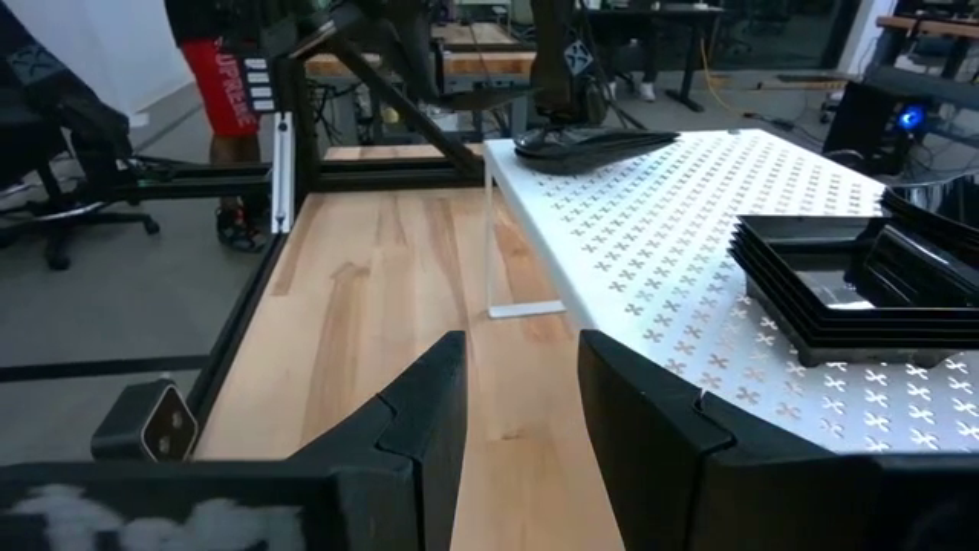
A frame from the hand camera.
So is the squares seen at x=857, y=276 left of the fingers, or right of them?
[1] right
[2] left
[1]
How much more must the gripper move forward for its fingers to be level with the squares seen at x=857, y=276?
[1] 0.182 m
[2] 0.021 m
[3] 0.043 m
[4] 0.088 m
[4]
